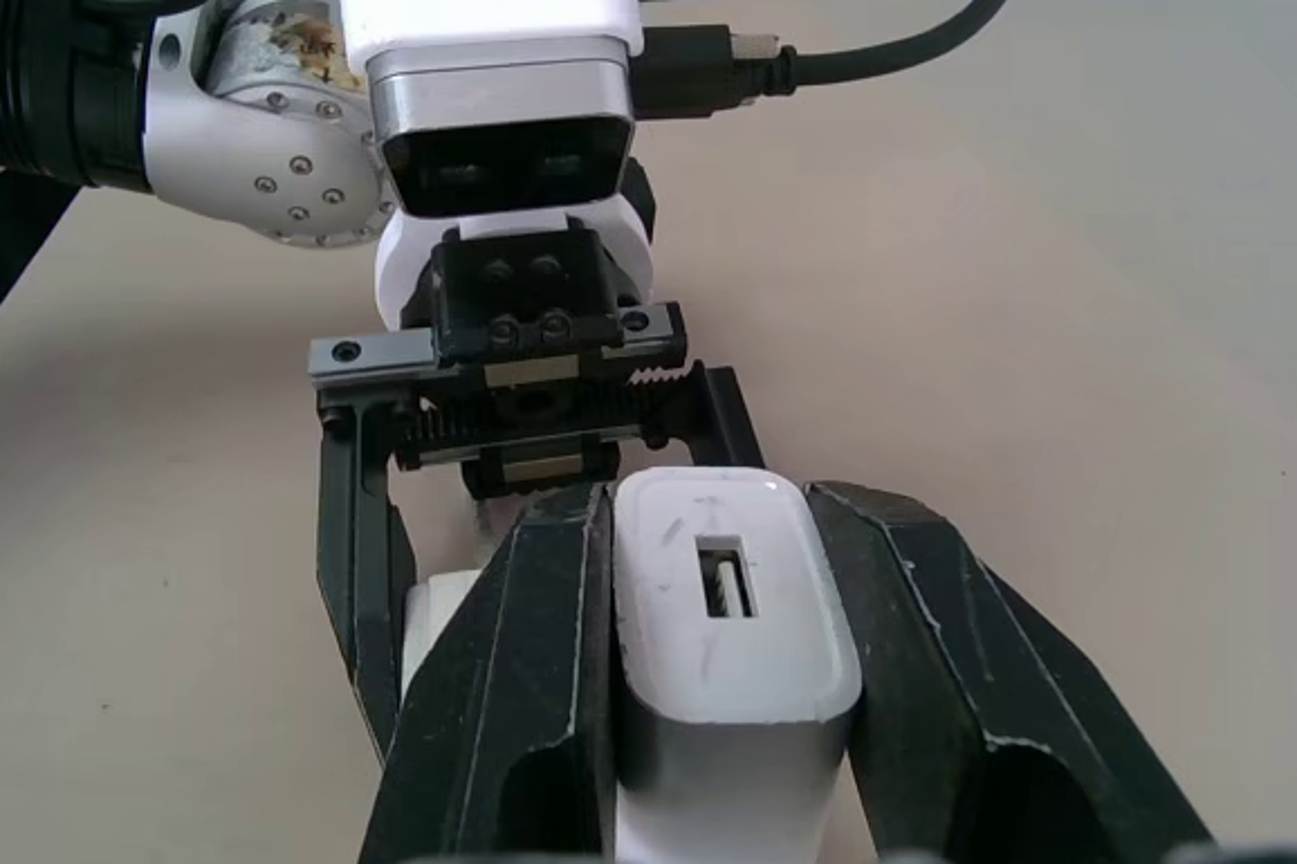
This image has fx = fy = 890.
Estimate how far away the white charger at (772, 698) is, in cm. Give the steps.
True size ≈ 2.0 cm
Endpoints: (621, 700), (859, 698)
Apparent size = sqrt((859 - 621)^2 + (700 - 698)^2) = 238 px
Depth = focal length * true size / apparent size = 890 * 2.0 / 238 = 7.5 cm
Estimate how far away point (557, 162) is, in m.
0.15
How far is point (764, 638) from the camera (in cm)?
8.0
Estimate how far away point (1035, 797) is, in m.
0.06
